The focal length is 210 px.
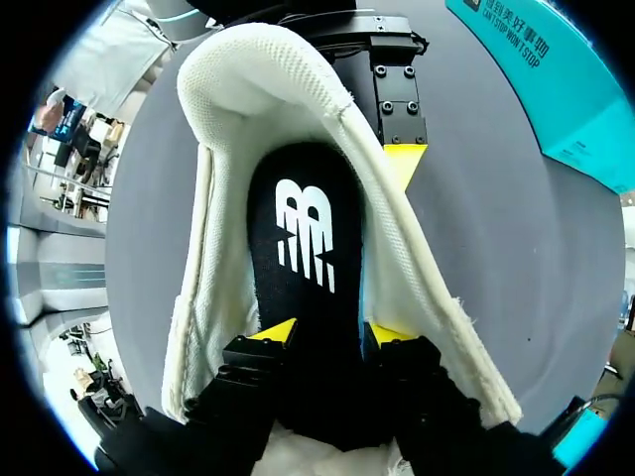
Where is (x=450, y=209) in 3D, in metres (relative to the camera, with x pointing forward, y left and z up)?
(0.126, -0.081, 0.024)

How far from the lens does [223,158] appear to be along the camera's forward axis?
0.220 ft

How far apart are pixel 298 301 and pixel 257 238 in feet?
0.134

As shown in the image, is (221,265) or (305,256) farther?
(305,256)

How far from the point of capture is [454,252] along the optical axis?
0.124 m

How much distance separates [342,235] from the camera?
0.343 feet

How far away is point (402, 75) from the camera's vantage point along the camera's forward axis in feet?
0.230

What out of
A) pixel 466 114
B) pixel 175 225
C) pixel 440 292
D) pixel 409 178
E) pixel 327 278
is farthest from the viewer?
pixel 175 225

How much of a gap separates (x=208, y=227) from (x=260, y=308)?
0.061m

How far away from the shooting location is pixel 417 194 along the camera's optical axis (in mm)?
131

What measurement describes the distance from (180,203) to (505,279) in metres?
0.296

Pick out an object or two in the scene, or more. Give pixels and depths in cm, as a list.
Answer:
- insole (303, 247): 10.6 cm

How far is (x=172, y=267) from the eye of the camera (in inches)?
6.47

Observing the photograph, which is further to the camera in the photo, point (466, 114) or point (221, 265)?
point (466, 114)

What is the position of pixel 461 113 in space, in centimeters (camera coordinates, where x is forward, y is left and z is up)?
(12.7, -11.0, 11.2)

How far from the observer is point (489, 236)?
0.393 ft

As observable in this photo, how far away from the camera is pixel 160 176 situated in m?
0.178

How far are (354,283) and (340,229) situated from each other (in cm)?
2.8
